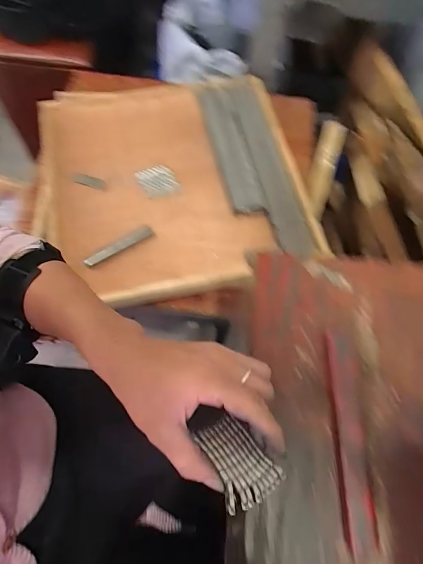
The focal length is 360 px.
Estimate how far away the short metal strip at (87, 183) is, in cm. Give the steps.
Endpoints: (72, 176), (106, 187)
Actual size ≈ 5.8 cm
Apparent size = √((106 − 72)² + (187 − 176)²) = 36 px
Distance = focal length × actual size ÷ apparent size = 360 × 5.8 ÷ 36 = 58.0 cm
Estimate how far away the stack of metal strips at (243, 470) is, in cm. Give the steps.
Endpoints: (218, 420), (261, 503)
Actual size ≈ 6.1 cm
Apparent size = √((261 − 218)² + (503 − 420)²) = 93 px
Distance = focal length × actual size ÷ apparent size = 360 × 6.1 ÷ 93 = 23.6 cm
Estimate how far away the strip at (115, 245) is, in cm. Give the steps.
Endpoints: (84, 264), (151, 228)
Actual size ≈ 11.3 cm
Apparent size = √((151 − 84)² + (264 − 228)²) = 76 px
Distance = focal length × actual size ÷ apparent size = 360 × 11.3 ÷ 76 = 53.5 cm
